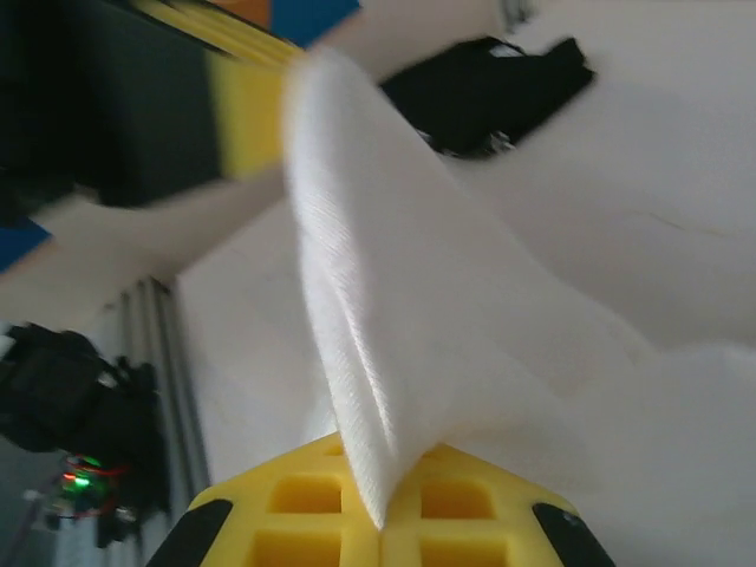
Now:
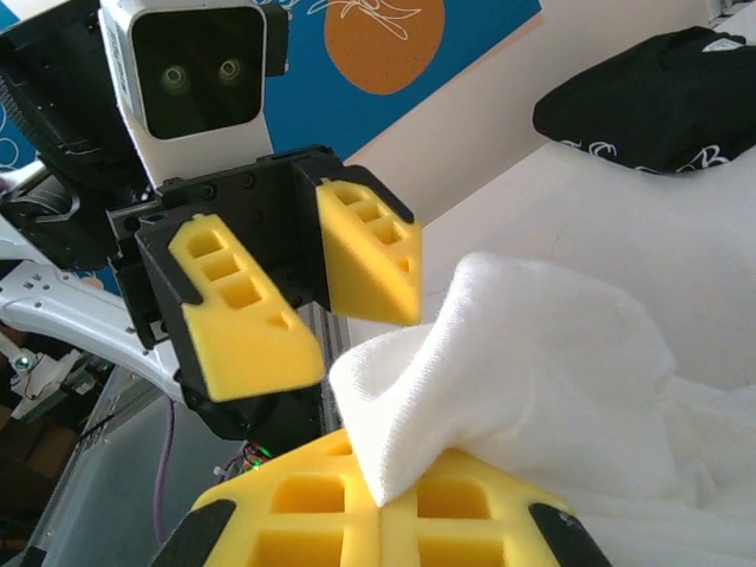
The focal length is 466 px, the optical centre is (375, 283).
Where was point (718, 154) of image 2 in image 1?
[506, 141]
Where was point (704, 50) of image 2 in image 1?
[496, 56]
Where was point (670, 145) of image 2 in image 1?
[470, 133]
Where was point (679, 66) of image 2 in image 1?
[476, 67]
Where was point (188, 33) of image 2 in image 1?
out of view
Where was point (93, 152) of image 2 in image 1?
out of view
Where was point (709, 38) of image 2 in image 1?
[498, 47]
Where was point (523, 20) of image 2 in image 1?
[345, 13]
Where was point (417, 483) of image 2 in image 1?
on the gripper
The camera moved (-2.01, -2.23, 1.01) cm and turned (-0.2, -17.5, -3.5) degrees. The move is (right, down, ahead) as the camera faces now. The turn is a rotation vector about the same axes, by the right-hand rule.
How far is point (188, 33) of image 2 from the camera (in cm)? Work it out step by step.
Match in image 1: out of view, so can't triangulate
Estimated depth ~ 14.3 cm
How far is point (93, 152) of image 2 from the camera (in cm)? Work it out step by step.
Match in image 1: out of view, so can't triangulate
Estimated depth ~ 20.8 cm
